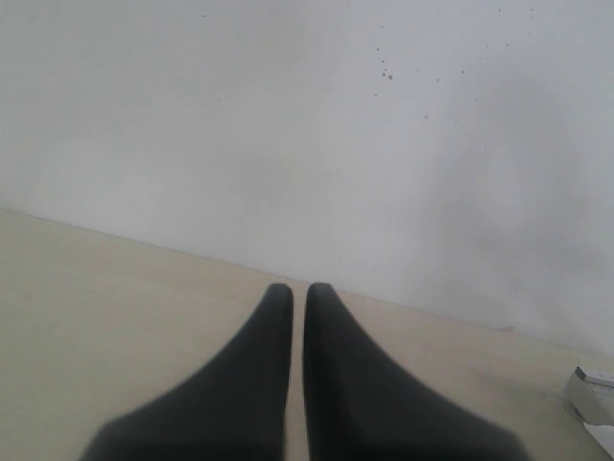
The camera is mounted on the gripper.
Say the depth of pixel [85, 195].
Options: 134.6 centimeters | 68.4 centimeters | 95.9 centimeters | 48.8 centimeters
68.4 centimeters
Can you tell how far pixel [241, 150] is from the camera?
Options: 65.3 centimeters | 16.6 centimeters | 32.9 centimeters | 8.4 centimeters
65.3 centimeters
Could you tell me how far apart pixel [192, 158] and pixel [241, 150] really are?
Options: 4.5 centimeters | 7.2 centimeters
7.2 centimeters
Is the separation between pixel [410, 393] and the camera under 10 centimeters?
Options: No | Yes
Yes
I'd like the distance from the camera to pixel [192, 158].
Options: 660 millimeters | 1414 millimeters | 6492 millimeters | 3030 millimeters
660 millimeters
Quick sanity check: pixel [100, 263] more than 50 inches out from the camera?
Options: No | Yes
No
